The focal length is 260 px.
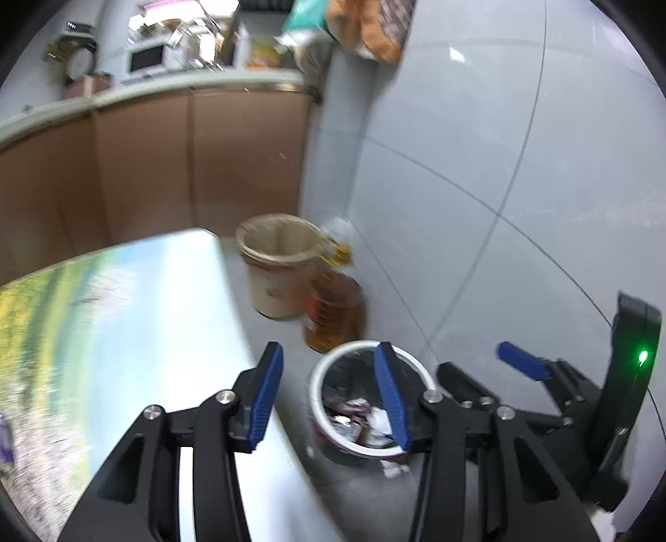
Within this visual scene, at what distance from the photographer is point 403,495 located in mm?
461

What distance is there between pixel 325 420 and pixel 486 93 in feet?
2.00

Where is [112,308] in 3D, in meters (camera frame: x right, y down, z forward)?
(-0.285, 0.037, 0.244)

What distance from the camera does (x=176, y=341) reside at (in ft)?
0.78

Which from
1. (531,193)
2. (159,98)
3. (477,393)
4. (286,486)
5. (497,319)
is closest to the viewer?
(477,393)

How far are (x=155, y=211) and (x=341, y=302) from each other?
868mm

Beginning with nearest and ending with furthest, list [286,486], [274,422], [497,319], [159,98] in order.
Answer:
[286,486] → [274,422] → [497,319] → [159,98]

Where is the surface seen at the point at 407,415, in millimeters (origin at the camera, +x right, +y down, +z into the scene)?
(25, 44, 72)

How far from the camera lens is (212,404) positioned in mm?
70

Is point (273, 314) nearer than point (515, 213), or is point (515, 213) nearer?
point (515, 213)

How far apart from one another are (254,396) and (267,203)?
1.03 meters

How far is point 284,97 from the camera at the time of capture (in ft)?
2.44

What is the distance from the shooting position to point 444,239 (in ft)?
1.45

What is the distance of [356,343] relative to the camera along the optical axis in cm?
52.3

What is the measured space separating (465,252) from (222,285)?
386 mm

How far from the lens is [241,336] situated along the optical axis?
0.26 metres

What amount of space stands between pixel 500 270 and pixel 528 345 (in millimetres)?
119

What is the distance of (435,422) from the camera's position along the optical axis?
6.6 cm

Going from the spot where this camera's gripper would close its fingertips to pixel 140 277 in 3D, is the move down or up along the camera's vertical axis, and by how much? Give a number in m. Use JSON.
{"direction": "up", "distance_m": 0.039}

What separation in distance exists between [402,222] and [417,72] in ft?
1.26

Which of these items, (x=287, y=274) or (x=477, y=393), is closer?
(x=477, y=393)

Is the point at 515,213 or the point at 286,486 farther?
the point at 515,213

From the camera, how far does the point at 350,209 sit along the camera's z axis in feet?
2.94

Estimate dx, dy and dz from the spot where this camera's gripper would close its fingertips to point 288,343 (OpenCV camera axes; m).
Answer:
(-0.132, 0.170, 0.679)

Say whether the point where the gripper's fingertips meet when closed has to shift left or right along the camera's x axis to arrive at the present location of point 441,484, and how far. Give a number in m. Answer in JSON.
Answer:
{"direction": "right", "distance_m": 0.027}

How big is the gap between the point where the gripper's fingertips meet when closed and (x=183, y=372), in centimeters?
17.5

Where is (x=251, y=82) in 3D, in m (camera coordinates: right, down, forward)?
(-0.277, -0.699, 0.674)
